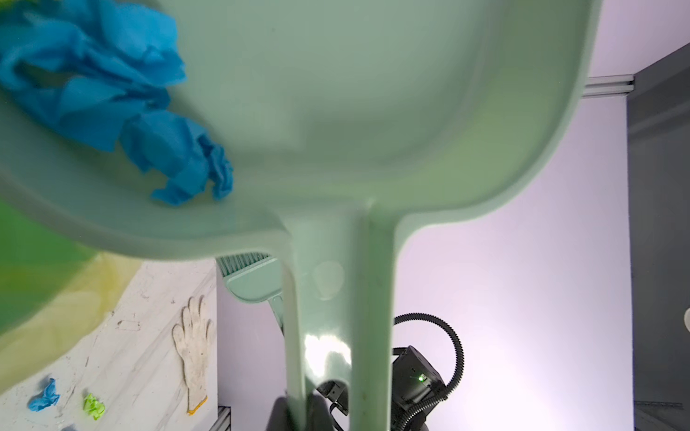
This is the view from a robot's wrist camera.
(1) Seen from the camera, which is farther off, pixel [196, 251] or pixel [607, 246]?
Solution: pixel [607, 246]
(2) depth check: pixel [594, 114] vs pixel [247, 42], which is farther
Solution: pixel [594, 114]
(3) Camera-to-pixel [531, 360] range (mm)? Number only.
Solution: 770
